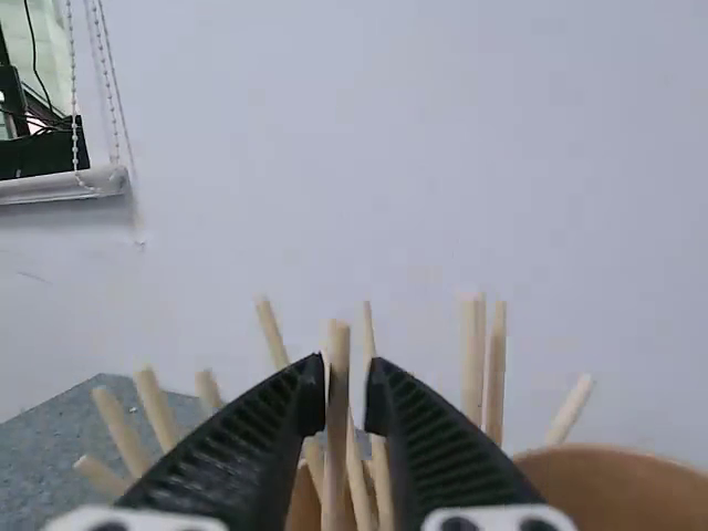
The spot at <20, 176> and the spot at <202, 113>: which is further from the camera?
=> In this photo, of the spot at <20, 176> and the spot at <202, 113>, the more distant one is the spot at <20, 176>.
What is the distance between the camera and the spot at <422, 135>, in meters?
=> Relative to the camera, the spot at <422, 135> sits at a depth of 0.38 m.
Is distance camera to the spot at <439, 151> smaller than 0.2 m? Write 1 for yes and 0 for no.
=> 0
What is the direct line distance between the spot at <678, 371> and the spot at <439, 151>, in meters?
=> Measured in 3D, the distance from the spot at <678, 371> to the spot at <439, 151> is 0.23 m.
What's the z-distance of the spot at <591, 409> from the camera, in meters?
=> Seen from the camera, the spot at <591, 409> lies at a depth of 0.39 m.
